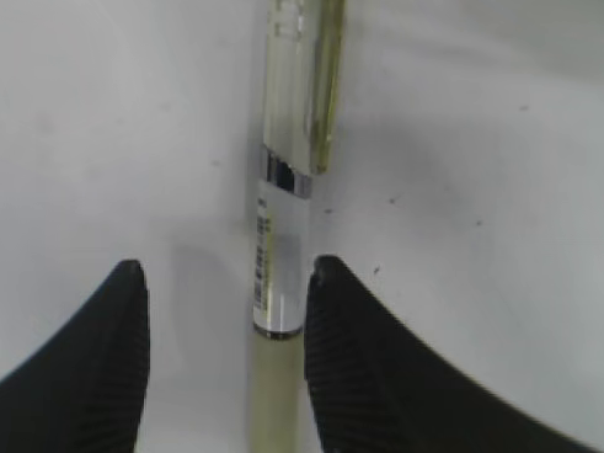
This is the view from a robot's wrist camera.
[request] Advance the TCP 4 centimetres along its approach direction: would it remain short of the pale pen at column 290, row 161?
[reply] no
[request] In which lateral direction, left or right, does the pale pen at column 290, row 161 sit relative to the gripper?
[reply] right
